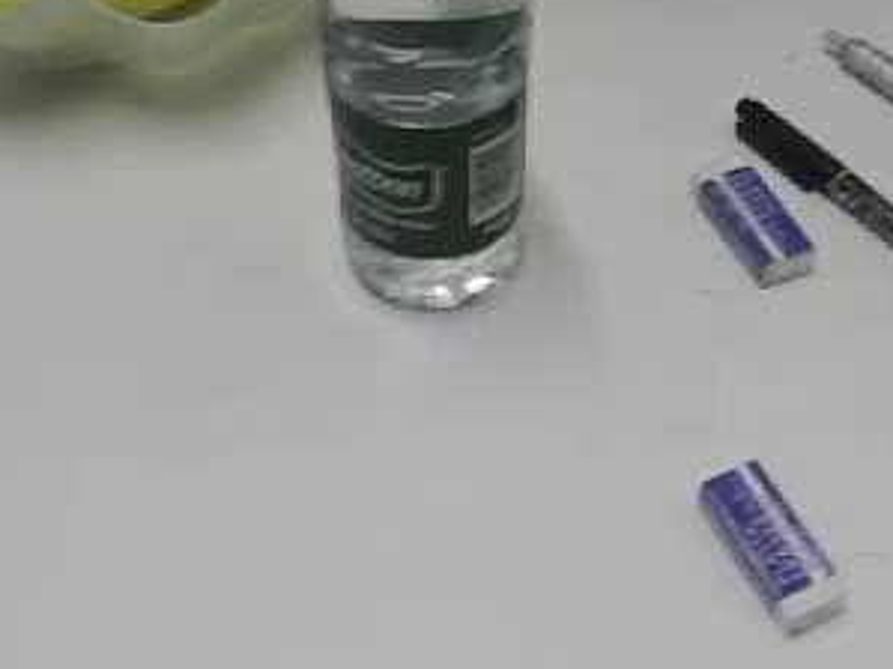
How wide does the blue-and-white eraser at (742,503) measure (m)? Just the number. 0.021
